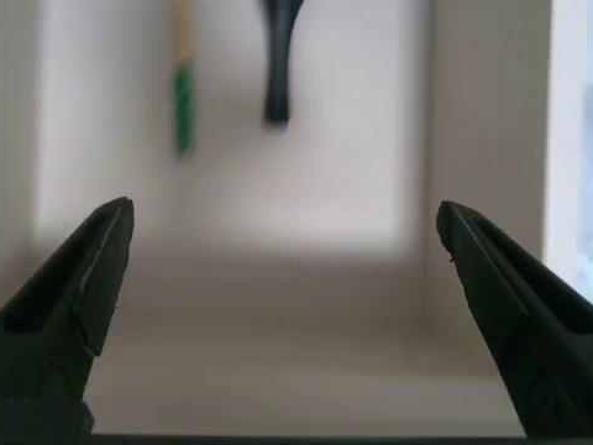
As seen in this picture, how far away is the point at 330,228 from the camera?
35.9 centimetres

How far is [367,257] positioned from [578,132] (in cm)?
18.1

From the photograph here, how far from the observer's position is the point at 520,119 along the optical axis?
0.245m

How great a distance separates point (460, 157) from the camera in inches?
12.35

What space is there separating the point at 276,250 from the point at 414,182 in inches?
5.31

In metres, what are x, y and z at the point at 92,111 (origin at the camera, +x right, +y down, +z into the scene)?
(-0.176, -0.095, 0.331)

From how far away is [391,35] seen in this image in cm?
36.2

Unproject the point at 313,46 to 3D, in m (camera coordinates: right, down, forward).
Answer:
(0.014, -0.155, 0.357)

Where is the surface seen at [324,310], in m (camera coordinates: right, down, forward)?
(0.024, 0.077, 0.357)

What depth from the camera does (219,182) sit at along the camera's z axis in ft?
1.153

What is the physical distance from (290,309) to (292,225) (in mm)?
73

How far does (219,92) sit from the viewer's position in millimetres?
346

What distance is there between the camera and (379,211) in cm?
36.4

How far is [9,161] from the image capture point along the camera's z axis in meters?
0.280

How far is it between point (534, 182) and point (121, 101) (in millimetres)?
311

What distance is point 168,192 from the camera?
1.133 ft

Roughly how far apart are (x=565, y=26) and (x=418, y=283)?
0.215m

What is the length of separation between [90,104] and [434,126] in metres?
0.295
